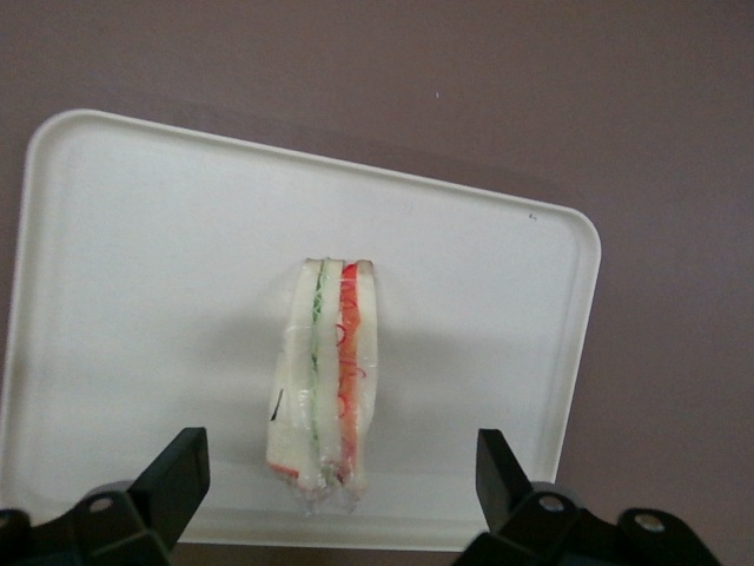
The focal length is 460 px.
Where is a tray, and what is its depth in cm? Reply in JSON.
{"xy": [140, 237], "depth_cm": 28.1}
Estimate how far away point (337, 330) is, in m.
0.25
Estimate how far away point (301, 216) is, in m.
0.30
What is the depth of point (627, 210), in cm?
34.6
